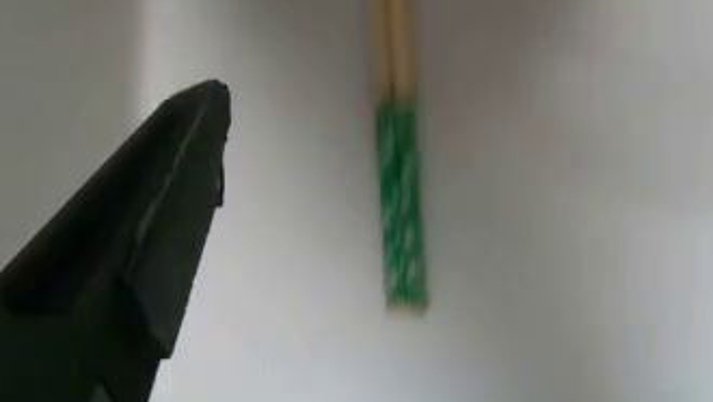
> Estimate how far from the lens the chopsticks @ 387,18 is. Answer in inches. Answer in a sentence.
The z-distance from the camera to the chopsticks @ 387,18 is 9.2 inches.
> From where this photo was taken, how far away is pixel 485,35 (inches)? Answer in a sentence.
Pixel 485,35 lies at roughly 9.0 inches from the camera.
> How far is pixel 707,236 from where the picture was taken (inches)? Answer in a sentence.
In camera coordinates, pixel 707,236 has a depth of 8.7 inches.
> I'd like to know which is nearer the camera: pixel 173,122 or pixel 679,292. Answer in a sentence.
Comparing pixel 173,122 and pixel 679,292, the smaller distance from the camera belongs to pixel 173,122.
> Pixel 631,295 — depth (inches)? Answer in a sentence.
Pixel 631,295 appears at a camera distance of 9.0 inches.
> Judge whether pixel 243,52 lies more than 5 inches away from the camera.
yes
> Could you estimate how far pixel 307,158 is from the camera (inches)? Answer in a sentence.
The range from the camera to pixel 307,158 is 9.5 inches.
